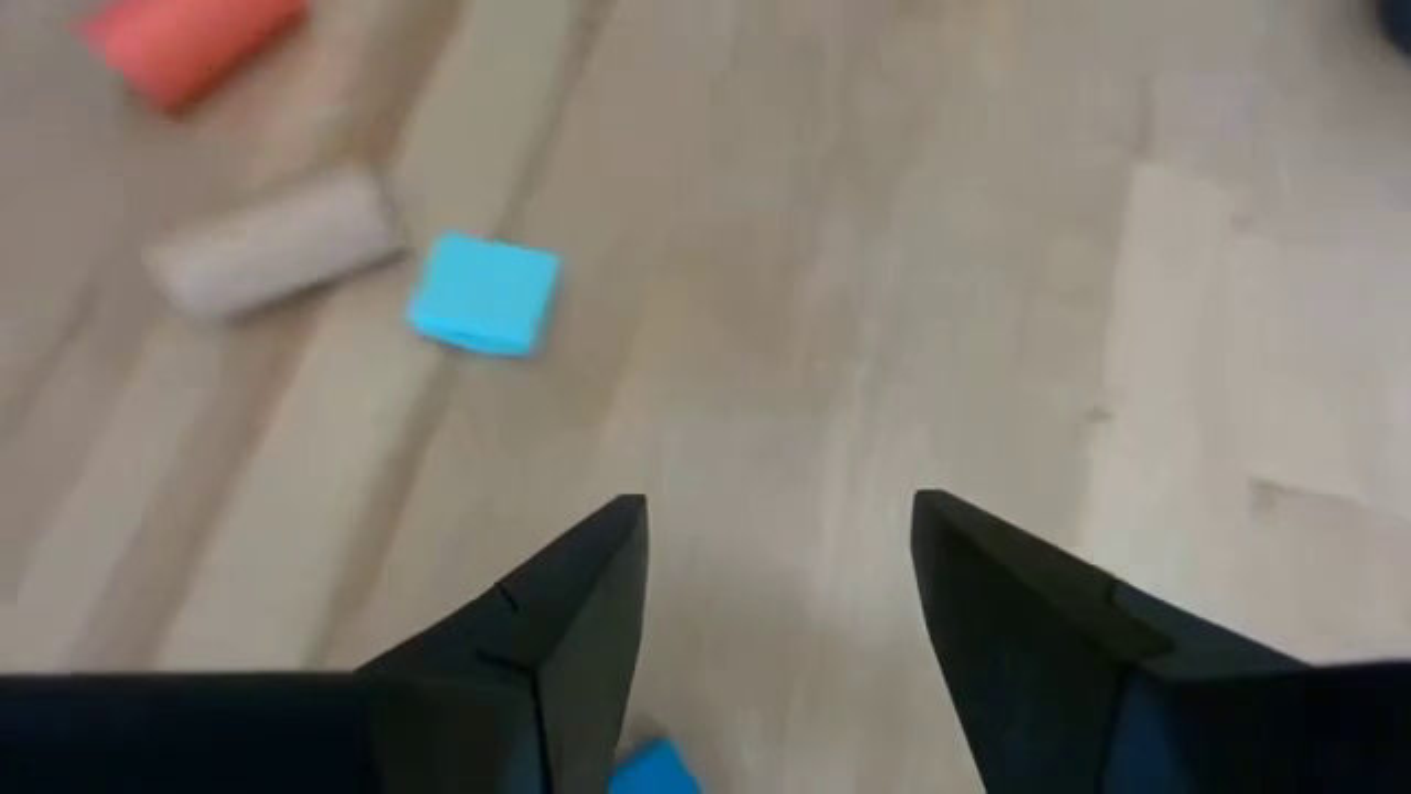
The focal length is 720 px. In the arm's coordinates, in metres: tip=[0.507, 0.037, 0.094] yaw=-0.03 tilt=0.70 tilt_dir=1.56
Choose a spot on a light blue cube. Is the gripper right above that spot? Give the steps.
Light blue cube: pixel (481, 296)
Where the gripper would land: (756, 579)
Offset right in the image ≈ -0.076 m
Offset up in the image ≈ 0.074 m
Image right, in the arm's axes = (cos(yaw), sin(yaw)) = (cos(-0.03), sin(-0.03)) = (1.000, -0.030)
Image up, in the arm's axes = (-sin(yaw), cos(yaw)) = (0.030, 1.000)
Move = offset right · image right + offset up · image up = -0.076 · (1.000, -0.030) + 0.074 · (0.030, 1.000) = (-0.074, 0.076) m
New position = tip + move = (0.507, 0.037) + (-0.074, 0.076) = (0.433, 0.113) m
Length of the move = √((-0.074)² + 0.076²) = 0.106 m
Lined up (within 0.02 m)? 0.106 ≥ 0.02, so no
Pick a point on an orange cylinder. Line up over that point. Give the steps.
Orange cylinder: pixel (173, 43)
Where the gripper would land: (756, 579)
Offset right in the image ≈ -0.176 m
Offset up in the image ≈ 0.155 m
Image right, in the arm's axes = (cos(yaw), sin(yaw)) = (cos(-0.03), sin(-0.03)) = (1.000, -0.030)
Image up, in the arm's axes = (-sin(yaw), cos(yaw)) = (0.030, 1.000)
Move = offset right · image right + offset up · image up = -0.176 · (1.000, -0.030) + 0.155 · (0.030, 1.000) = (-0.171, 0.160) m
New position = tip + move = (0.507, 0.037) + (-0.171, 0.160) = (0.336, 0.197) m
Length of the move = √((-0.171)² + 0.160²) = 0.234 m
Lined up before moving (within 0.02 m)? 0.234 ≥ 0.02, so no
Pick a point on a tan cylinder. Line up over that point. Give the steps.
Tan cylinder: pixel (316, 232)
Where the gripper would land: (756, 579)
Offset right in the image ≈ -0.121 m
Offset up in the image ≈ 0.089 m
Image right, in the arm's axes = (cos(yaw), sin(yaw)) = (cos(-0.03), sin(-0.03)) = (1.000, -0.030)
Image up, in the arm's axes = (-sin(yaw), cos(yaw)) = (0.030, 1.000)
Move = offset right · image right + offset up · image up = -0.121 · (1.000, -0.030) + 0.089 · (0.030, 1.000) = (-0.118, 0.093) m
New position = tip + move = (0.507, 0.037) + (-0.118, 0.093) = (0.389, 0.130) m
Length of the move = √((-0.118)² + 0.093²) = 0.150 m
Lined up before moving (within 0.02 m)? 0.150 ≥ 0.02, so no
